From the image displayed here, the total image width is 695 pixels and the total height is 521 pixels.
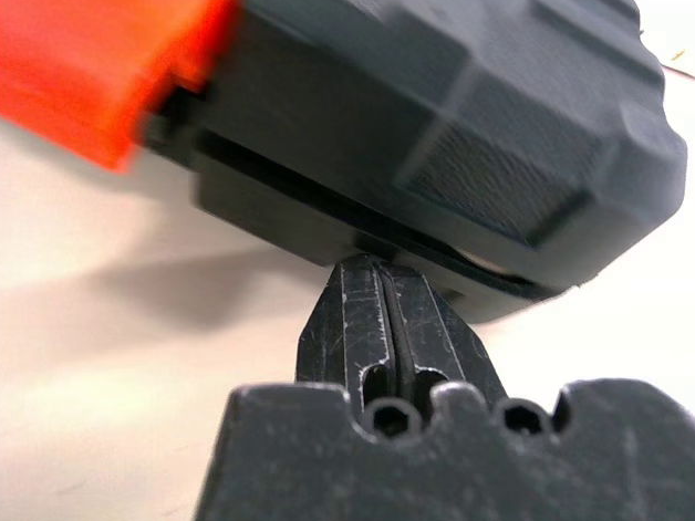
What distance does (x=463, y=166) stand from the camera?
69 mm

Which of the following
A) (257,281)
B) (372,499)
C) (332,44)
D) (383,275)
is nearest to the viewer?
(372,499)

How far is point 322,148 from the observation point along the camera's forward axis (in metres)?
0.072

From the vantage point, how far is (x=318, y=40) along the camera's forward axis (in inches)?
2.39

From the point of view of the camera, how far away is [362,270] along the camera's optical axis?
8.2 centimetres

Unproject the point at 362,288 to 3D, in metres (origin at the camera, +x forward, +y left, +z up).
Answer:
(0.075, -0.003, -0.005)

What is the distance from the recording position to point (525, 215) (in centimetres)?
7.5

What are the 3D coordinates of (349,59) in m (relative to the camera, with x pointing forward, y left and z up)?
(0.061, 0.000, 0.028)

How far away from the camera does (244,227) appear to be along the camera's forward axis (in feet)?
0.353

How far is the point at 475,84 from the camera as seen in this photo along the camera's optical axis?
64 millimetres

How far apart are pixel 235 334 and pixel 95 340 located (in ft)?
0.095

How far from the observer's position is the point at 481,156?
0.068 metres

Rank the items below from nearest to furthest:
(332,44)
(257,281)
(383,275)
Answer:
1. (332,44)
2. (383,275)
3. (257,281)

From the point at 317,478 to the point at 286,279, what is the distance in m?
0.070

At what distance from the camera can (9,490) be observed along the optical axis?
74 millimetres

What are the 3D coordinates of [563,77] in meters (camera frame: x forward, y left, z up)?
(0.071, -0.036, 0.030)

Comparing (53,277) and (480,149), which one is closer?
(480,149)

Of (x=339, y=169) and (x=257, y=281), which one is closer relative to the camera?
(x=339, y=169)

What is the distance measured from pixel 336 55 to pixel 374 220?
0.107 feet

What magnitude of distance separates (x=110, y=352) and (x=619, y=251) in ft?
0.339

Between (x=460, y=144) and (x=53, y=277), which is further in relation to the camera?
(x=53, y=277)

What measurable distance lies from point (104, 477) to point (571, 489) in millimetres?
80

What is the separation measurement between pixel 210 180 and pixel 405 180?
41mm
